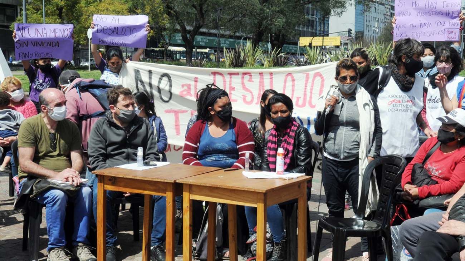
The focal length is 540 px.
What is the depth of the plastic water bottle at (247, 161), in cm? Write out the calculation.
Edges: (247, 151), (247, 171)
Actual size ≈ 16.5 cm
Size in pixels = 171 - 151 = 20 px
Distance = focal length * actual size / size in pixels = 540 * 16.5 / 20 = 445.5 cm
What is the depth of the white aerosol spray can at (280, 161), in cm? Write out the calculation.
Edges: (280, 147), (279, 174)
Actual size ≈ 21.6 cm
Size in pixels = sqrt((280 - 279)^2 + (174 - 147)^2) = 27 px
Distance = focal length * actual size / size in pixels = 540 * 21.6 / 27 = 432.0 cm
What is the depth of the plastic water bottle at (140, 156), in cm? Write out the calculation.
Edges: (140, 146), (140, 166)
Actual size ≈ 17.6 cm
Size in pixels = 166 - 146 = 20 px
Distance = focal length * actual size / size in pixels = 540 * 17.6 / 20 = 475.2 cm
